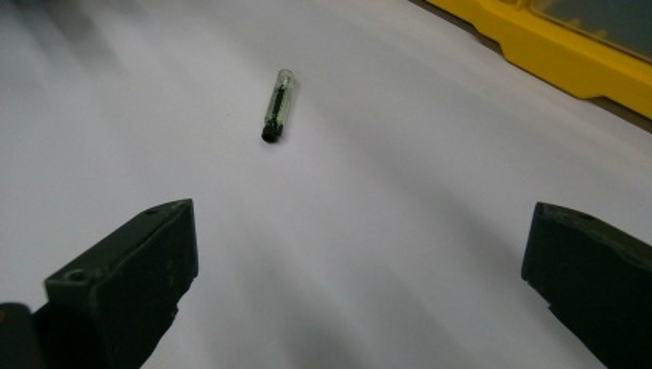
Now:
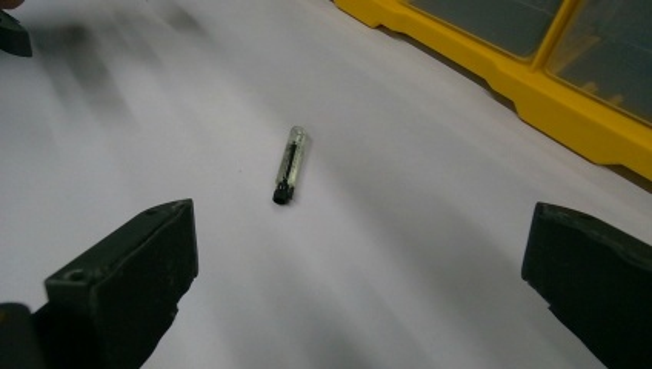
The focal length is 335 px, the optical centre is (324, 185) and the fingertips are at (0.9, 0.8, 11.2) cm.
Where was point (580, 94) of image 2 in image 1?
[566, 29]
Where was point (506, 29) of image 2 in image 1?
out of view
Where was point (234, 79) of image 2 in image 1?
[221, 30]
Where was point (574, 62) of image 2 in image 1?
[559, 0]
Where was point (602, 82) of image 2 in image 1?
[587, 17]
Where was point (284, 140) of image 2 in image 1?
[271, 83]
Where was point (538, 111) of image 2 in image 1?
[525, 50]
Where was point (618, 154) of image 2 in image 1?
[602, 86]
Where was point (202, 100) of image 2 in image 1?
[189, 50]
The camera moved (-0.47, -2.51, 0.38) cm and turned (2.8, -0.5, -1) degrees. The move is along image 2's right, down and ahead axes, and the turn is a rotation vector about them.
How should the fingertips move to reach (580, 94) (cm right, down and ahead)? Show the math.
Same point in image 1: (566, 29)
Lens distortion: small
Without the rotation = (566, 29) rotated by (-2.8, 0.5, 1) degrees = (568, 52)
Parallax in y = 52 - 94 = -42 px
Pixels from centre = 52 - 185 = -133 px
Depth = (focal length * move down - pixels from centre * move ahead) / parallax = (335 * (-2.51) - (-133) * 0.38) / (-42) = (-840.85 - (-50.54)) / (-42) = -790.31 / (-42) = 18.8 cm
Right of the camera ≈ 14.5 cm
Down from the camera ≈ -5.2 cm
From the fingertips = (right, down, depth) - fingertips = (14.5, -5.2, 18.8) - (0.9, 0.8, 11.2) = (13.6, -6.0, 7.6) cm
Would closing now pinch that exact spot? no
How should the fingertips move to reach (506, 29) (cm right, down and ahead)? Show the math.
Same point in image 1: out of view, so can't triangulate
Depth ≈ 20.2 cm
Right of the camera ≈ 11.1 cm
Down from the camera ≈ -9.5 cm
From the fingertips = (right, down, depth) - fingertips = (11.1, -9.5, 20.2) - (0.9, 0.8, 11.2) = (10.2, -10.3, 9.0) cm
Would closing now pinch that exact spot? no
